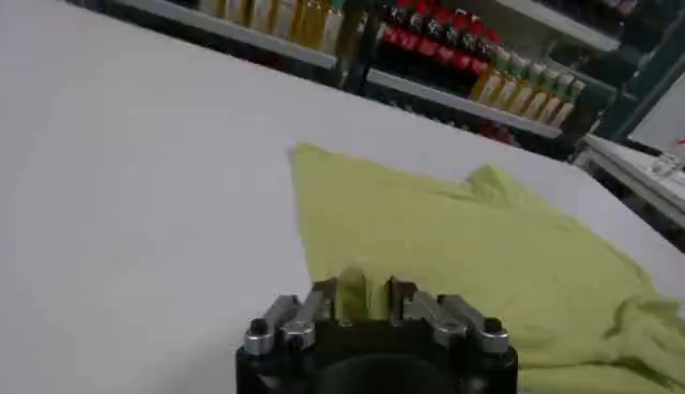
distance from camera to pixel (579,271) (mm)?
469
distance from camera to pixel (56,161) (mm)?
300
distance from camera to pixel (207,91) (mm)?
499
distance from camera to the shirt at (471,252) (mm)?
415
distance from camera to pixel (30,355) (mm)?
187
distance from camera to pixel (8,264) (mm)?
219
